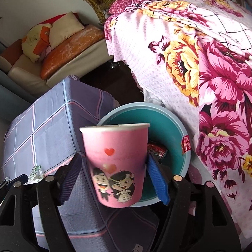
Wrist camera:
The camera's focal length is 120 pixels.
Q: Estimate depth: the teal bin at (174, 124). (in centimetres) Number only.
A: 25.3
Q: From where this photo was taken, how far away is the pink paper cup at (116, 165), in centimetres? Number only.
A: 9.3
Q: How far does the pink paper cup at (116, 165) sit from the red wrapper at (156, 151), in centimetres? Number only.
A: 35.2
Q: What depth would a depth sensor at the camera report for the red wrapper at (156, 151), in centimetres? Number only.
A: 41.8
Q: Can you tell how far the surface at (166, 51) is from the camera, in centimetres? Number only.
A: 18.2
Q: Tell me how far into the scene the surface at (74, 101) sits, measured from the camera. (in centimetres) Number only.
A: 30.4
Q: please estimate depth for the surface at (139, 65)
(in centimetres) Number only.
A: 30.9
